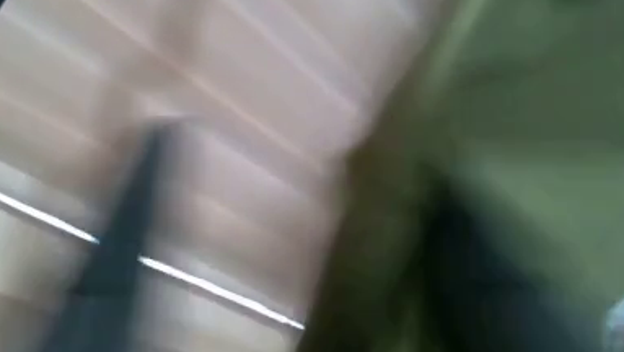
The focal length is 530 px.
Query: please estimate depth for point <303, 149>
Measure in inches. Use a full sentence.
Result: Measured from the camera, point <303, 149> is 36.4 in away.
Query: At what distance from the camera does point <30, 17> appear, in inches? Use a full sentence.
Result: The photo places point <30, 17> at a depth of 21.6 in.
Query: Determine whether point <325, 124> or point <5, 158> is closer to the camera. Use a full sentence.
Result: Comparing point <325, 124> with point <5, 158>, the nearer to the camera is point <5, 158>.
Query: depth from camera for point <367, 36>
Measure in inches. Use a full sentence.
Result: Measured from the camera, point <367, 36> is 37.7 in away.
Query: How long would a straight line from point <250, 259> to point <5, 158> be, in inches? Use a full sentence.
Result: Going straight from point <250, 259> to point <5, 158> covers 17.1 in.
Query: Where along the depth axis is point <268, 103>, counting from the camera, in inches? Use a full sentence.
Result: Point <268, 103> lies at roughly 33.1 in from the camera.
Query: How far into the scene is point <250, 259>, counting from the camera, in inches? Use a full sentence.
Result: The distance between the lens and point <250, 259> is 34.9 in.
